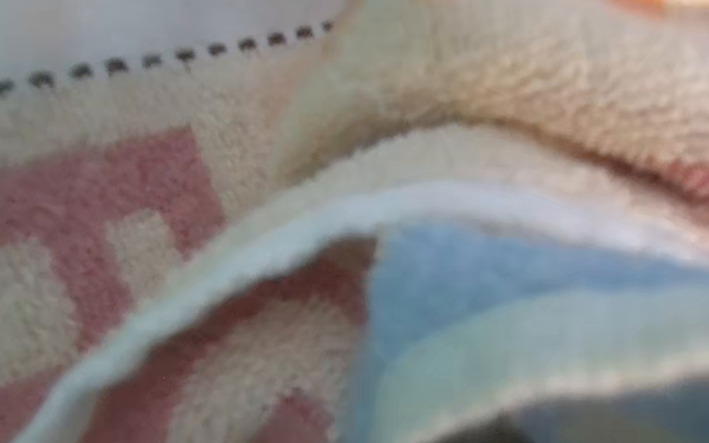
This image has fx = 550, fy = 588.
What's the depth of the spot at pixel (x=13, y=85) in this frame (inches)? about 3.4 inches
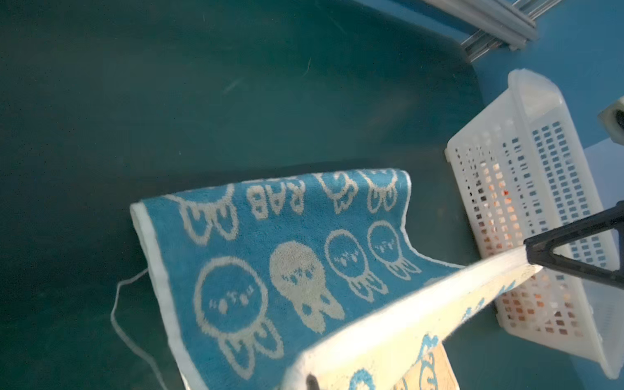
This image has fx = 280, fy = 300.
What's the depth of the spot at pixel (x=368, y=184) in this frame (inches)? about 10.3 inches
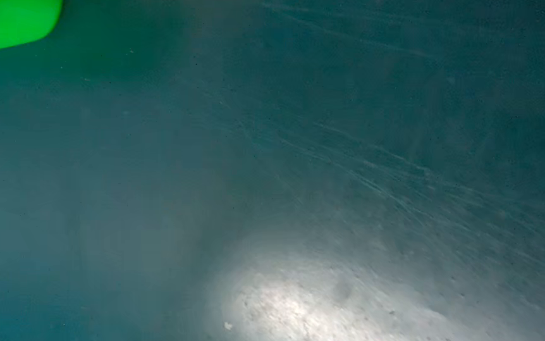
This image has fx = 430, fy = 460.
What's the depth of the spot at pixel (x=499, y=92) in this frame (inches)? about 7.3 inches
